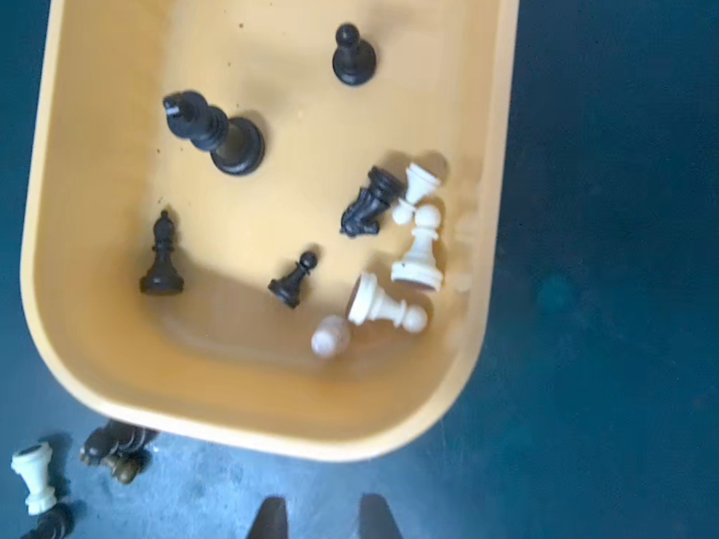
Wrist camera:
Question: Picture the camera frozen in place: which way must the shallow yellow plastic tub at (199, 363) move to reach the horizontal centre of the image?
Options: right | left
Answer: right

Question: In terms of the image's left and right, which way does the shallow yellow plastic tub at (199, 363) go to reach the black pawn at (354, 57)?
Options: right | left
Answer: right

Question: Considering only vertical motion in the image, which direction moves the gripper away from the black pawn at (354, 57)?
Options: down | up
Answer: down

Question: Would going 5 centimetres forward take the gripper's fingertips beyond the shallow yellow plastic tub at (199, 363)?
Options: No | Yes
Answer: No

